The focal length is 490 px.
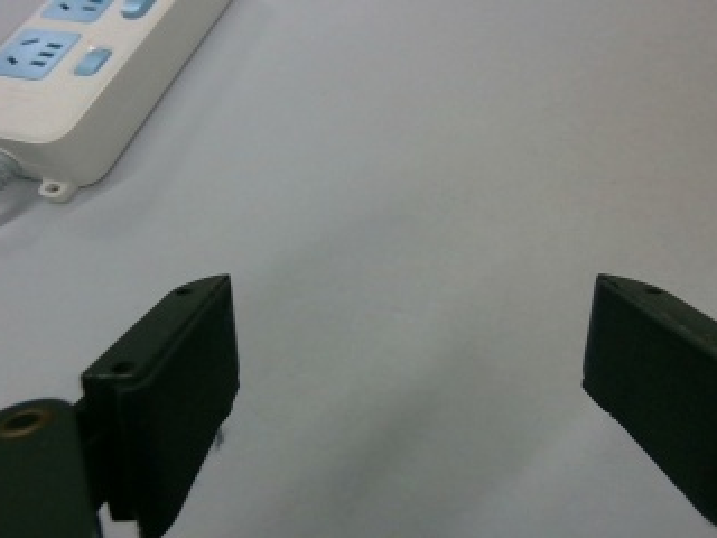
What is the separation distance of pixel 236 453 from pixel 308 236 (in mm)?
85

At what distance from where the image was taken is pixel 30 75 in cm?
22.2

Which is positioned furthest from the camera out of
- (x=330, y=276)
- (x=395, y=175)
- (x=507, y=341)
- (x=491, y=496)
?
(x=395, y=175)

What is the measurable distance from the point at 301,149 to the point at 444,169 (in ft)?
0.215

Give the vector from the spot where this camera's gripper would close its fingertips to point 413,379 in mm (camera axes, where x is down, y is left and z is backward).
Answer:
(30, -5, -50)

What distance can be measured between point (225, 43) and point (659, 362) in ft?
0.873

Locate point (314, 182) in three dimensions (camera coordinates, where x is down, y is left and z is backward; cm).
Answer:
(-3.7, 1.9, -21.1)

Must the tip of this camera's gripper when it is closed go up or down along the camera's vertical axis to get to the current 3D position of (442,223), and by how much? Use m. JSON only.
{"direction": "up", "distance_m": 0.026}

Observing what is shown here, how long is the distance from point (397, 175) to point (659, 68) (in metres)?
0.141

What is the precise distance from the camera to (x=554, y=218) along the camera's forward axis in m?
0.190

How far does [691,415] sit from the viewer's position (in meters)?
0.072

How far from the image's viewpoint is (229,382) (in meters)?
0.096

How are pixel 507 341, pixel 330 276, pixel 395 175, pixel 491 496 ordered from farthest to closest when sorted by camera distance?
pixel 395 175, pixel 330 276, pixel 507 341, pixel 491 496

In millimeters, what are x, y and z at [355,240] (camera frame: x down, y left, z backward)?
(-11, 1, -194)

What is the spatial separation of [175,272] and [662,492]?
18.2 cm

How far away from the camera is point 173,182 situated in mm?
220

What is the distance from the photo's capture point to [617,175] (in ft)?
0.647

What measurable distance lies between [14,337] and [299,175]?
0.416 ft

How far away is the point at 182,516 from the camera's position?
149 mm

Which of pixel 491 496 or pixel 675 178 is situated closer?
pixel 491 496

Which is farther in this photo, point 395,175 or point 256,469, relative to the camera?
point 395,175

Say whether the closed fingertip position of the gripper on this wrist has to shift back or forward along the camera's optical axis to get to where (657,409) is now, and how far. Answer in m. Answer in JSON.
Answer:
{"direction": "back", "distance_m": 0.035}

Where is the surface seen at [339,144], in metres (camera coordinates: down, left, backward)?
(-0.057, 0.008, -0.222)

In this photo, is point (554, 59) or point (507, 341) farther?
point (554, 59)

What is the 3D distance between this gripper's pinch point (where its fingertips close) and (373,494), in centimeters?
6.9

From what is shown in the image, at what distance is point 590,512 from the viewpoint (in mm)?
137

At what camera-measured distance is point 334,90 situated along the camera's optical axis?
0.241 meters
